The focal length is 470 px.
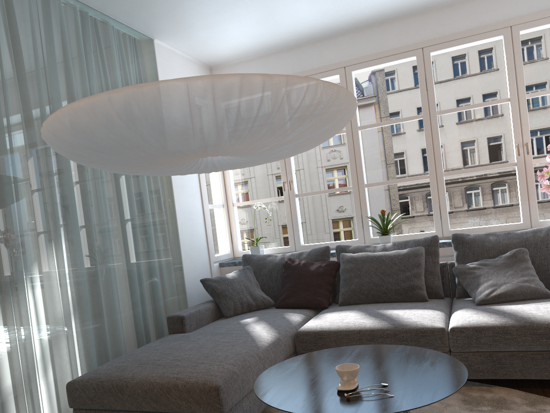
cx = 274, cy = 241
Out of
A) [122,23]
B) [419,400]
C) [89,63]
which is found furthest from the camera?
[122,23]

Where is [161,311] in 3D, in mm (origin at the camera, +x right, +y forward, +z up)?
(-894, 3740, -541)

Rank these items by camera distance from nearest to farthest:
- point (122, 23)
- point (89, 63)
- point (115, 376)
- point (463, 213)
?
point (115, 376), point (89, 63), point (122, 23), point (463, 213)

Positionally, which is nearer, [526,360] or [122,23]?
[526,360]

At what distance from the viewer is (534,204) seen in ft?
12.7

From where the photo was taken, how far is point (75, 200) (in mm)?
3032

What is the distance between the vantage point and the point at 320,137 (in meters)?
2.23

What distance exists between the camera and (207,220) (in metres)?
4.50

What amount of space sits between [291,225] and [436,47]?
203 centimetres

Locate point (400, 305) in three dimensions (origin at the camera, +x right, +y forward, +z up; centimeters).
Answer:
(89, 334, -45)

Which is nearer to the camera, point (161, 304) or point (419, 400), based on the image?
point (419, 400)

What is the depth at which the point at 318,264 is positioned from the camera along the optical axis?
3.84 m

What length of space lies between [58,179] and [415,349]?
7.50 ft

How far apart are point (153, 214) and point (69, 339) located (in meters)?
1.23

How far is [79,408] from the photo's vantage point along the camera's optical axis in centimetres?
258

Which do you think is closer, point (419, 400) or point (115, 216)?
point (419, 400)

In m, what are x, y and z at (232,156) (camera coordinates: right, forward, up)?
(-0.19, 2.19, 0.40)

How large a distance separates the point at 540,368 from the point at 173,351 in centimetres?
205

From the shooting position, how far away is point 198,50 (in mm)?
4364

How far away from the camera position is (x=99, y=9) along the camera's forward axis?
340 cm

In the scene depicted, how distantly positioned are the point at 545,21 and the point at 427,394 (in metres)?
3.49

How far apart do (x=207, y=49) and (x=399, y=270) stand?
2651 mm

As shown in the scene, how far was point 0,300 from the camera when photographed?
8.16ft
